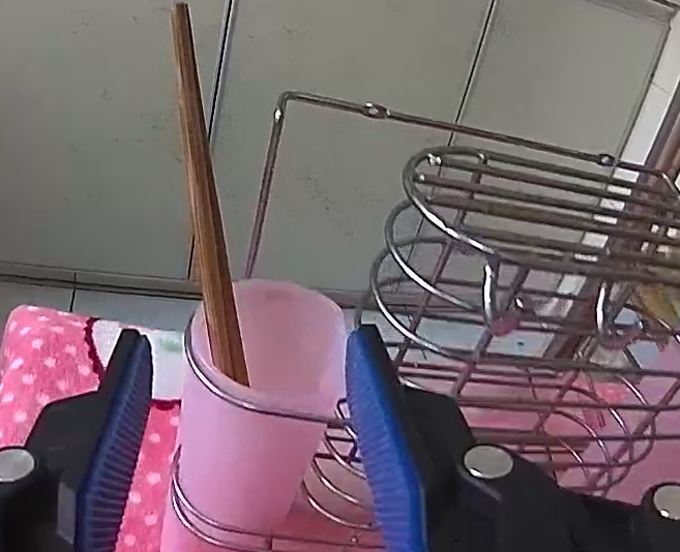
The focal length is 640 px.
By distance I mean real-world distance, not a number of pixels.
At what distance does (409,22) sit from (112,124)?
0.475 m

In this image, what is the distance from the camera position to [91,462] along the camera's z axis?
0.267 ft

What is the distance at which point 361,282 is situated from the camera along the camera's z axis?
3.997 feet

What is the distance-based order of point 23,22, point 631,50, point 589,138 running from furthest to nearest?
point 589,138, point 631,50, point 23,22

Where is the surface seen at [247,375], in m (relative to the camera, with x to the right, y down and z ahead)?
(-0.032, 0.035, 0.222)

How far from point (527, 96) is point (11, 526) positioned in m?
1.067

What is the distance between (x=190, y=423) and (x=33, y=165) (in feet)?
2.688

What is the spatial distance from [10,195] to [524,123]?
0.875 m

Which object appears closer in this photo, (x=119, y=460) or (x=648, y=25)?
(x=119, y=460)

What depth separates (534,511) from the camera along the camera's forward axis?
76mm

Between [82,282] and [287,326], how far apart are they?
3.144ft

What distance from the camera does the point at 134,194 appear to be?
987 mm

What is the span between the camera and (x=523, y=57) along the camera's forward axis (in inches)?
38.12

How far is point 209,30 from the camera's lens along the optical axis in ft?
2.746

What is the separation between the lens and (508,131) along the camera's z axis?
105.5cm

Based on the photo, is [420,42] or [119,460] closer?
[119,460]

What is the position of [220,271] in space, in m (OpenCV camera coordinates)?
(-0.043, -0.001, 0.227)

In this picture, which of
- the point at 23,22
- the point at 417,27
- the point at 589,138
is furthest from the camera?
the point at 589,138

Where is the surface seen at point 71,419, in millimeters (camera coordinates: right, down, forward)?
(-40, 23, 89)

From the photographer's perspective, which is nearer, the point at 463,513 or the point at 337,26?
the point at 463,513

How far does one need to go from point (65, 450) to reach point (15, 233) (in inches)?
41.07

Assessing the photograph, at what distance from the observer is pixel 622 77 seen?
3.391 ft

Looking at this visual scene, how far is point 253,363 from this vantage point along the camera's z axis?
22.8 centimetres
